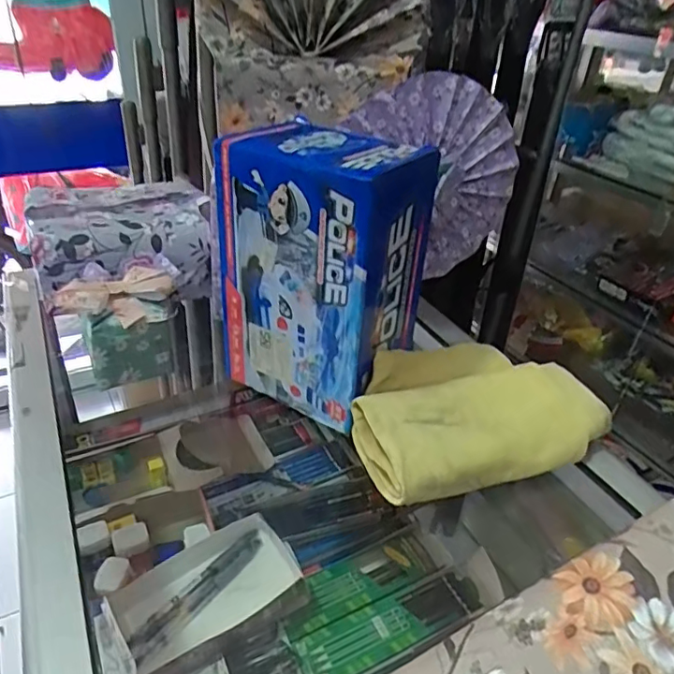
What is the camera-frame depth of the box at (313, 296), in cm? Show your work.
Edge pixels: (335, 127), (335, 430)
Physical size across the view ≈ 22.4 cm
Apparent size = 430 - 127 = 303 px
Focal length ≈ 560 px
Depth = focal length * physical size / apparent size = 560 * 22.4 / 303 = 41.4 cm
